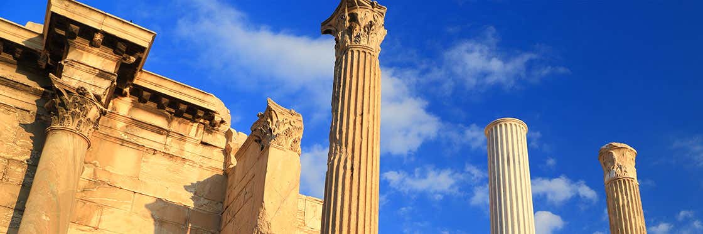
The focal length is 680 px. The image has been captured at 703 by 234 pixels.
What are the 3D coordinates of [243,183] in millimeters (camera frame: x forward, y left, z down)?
(12898, 2051, 1268)

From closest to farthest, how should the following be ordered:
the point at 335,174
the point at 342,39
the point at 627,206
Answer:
the point at 335,174, the point at 342,39, the point at 627,206

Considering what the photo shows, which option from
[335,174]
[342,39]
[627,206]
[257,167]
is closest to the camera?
[335,174]

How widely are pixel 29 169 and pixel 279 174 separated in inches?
175

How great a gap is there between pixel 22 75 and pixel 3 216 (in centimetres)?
285

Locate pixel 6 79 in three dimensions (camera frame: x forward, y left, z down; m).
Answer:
(12.34, 6.29, -0.67)

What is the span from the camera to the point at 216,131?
14867 millimetres

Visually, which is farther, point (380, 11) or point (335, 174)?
point (380, 11)

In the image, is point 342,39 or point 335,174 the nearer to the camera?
point 335,174

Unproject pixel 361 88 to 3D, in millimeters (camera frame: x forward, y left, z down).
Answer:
(9453, -136, -394)

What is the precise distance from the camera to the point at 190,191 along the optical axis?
544 inches

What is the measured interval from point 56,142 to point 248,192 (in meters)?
3.35

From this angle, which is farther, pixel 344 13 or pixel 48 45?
pixel 48 45

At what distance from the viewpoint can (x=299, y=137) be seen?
487 inches

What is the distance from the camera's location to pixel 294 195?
38.2 feet

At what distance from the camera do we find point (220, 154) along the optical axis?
14688 millimetres

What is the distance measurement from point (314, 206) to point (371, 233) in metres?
7.45

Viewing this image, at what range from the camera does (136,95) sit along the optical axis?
1399cm

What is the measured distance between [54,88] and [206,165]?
3639mm

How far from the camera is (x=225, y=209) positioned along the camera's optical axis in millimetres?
13727

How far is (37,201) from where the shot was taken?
10.7 m

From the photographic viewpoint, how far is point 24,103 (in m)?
12.4

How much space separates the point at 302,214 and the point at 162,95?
4.00 m
